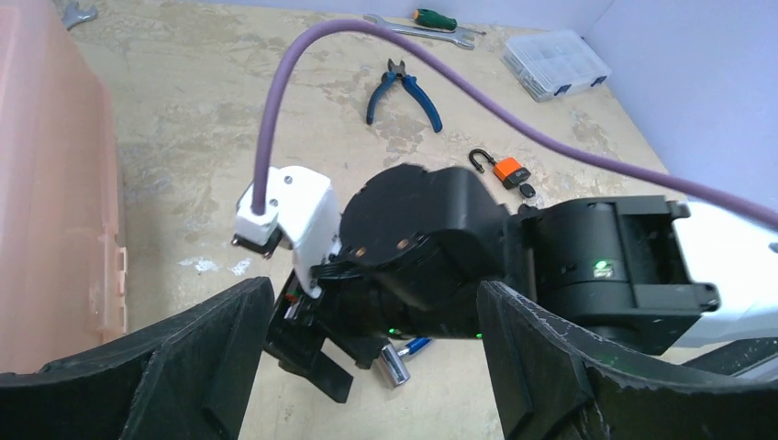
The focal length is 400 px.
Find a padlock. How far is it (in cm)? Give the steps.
Position in the image: (511, 173)
Edges: (471, 150), (523, 181)
Span in pixels = √((523 − 471)² + (181 − 150)²) = 61 px
Physical span ≈ 9.1 cm
Distance from the camera = focal length × physical span ÷ span in pixels = 400 × 9.1 ÷ 61 = 59.7 cm
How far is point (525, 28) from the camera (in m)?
0.860
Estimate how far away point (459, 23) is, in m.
0.796
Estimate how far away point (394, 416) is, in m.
0.396
